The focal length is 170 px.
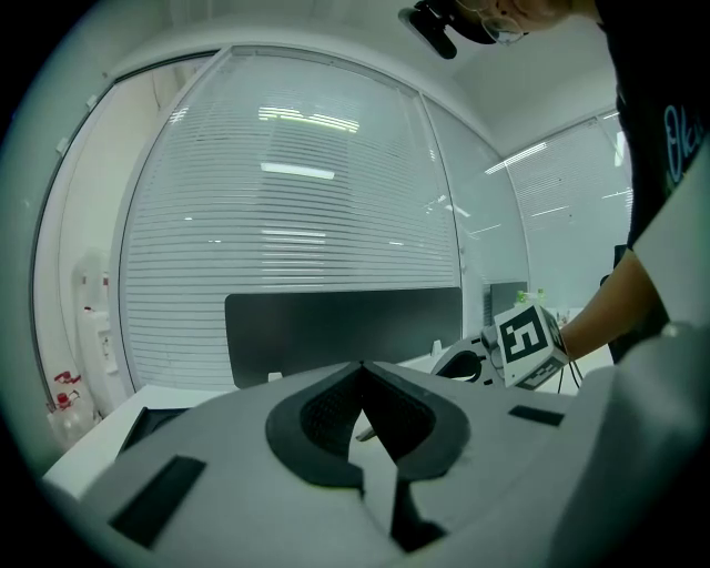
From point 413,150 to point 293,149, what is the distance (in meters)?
0.55

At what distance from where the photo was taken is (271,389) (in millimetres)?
65

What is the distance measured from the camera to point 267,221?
15.82 inches

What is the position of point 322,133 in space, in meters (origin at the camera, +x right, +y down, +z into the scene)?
(-0.128, -0.523, 0.480)

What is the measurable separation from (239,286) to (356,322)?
319 mm

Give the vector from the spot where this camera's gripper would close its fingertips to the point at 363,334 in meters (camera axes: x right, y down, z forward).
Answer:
(0.007, 0.101, 0.343)

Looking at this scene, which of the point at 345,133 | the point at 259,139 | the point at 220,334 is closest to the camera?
the point at 220,334

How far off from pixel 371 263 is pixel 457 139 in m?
1.19

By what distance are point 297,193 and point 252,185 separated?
0.436ft

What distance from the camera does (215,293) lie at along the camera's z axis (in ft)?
1.11

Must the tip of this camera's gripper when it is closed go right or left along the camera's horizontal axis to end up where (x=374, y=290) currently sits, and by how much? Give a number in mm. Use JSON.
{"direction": "right", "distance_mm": 39}

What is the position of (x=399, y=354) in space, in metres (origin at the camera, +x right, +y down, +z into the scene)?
(0.133, 0.240, 0.499)

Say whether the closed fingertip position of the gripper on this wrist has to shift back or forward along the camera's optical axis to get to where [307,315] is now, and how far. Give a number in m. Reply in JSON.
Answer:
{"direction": "forward", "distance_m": 0.287}

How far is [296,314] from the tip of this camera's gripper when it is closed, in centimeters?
32.0

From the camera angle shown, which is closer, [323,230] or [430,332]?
[323,230]

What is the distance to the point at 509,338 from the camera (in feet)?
0.48

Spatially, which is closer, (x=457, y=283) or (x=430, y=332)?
(x=430, y=332)

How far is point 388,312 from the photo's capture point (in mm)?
489

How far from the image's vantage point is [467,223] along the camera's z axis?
0.75m

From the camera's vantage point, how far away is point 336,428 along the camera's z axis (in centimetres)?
7.0

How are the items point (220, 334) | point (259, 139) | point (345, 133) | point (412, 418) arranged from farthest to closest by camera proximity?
1. point (345, 133)
2. point (259, 139)
3. point (220, 334)
4. point (412, 418)

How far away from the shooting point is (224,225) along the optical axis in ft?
1.17

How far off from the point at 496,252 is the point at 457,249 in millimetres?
461

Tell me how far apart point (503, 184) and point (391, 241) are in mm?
1512

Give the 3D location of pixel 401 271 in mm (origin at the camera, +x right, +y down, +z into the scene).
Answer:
(146, -27, 557)

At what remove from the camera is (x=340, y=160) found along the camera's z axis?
1.633 feet

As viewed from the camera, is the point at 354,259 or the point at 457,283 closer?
the point at 354,259
